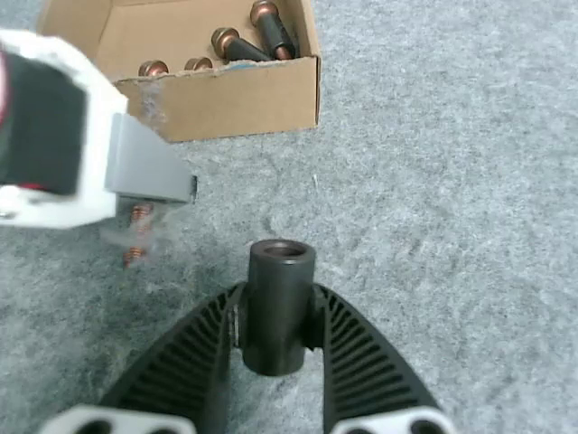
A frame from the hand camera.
For my depth test, please say which of the point at 345,402 and the point at 331,15 is the farther object.
Options: the point at 331,15 | the point at 345,402
the point at 331,15
depth from camera for the point at 360,275
Options: 84 centimetres | 19 centimetres | 40 centimetres
19 centimetres
How long would a straight line from the point at 345,402 to the point at 360,275 be?
Options: 11 centimetres | 20 centimetres | 60 centimetres | 34 centimetres
11 centimetres
which is nearer, the point at 294,135 or the point at 305,251
Options: the point at 305,251 | the point at 294,135
the point at 305,251
